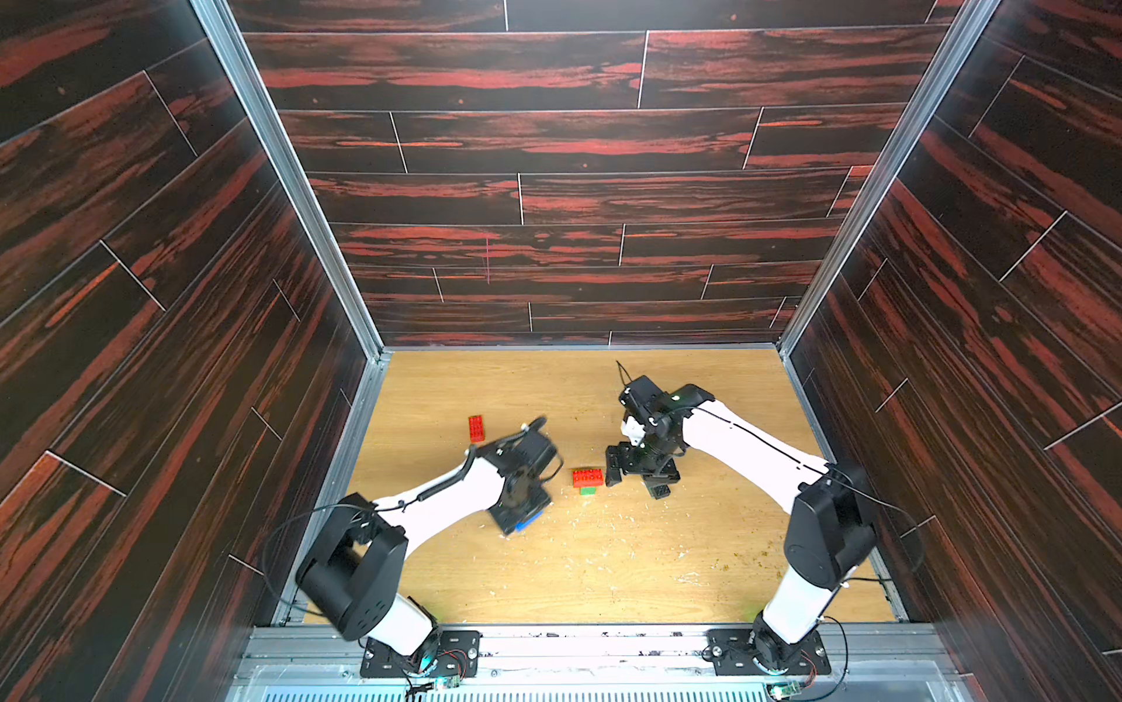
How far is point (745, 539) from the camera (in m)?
0.89
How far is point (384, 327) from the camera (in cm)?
120.7
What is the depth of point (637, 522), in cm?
90.5
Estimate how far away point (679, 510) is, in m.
0.93
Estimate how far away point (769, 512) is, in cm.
92.1
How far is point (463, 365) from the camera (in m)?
1.19
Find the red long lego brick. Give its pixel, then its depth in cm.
(586, 477), 90.6 cm
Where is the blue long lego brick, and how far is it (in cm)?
(520, 526), 85.1 cm
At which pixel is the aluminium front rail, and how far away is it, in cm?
(610, 650), 76.7 cm
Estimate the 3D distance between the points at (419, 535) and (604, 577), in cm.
47.9
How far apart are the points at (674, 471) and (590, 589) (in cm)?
28.6
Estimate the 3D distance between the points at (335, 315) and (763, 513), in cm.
112.0
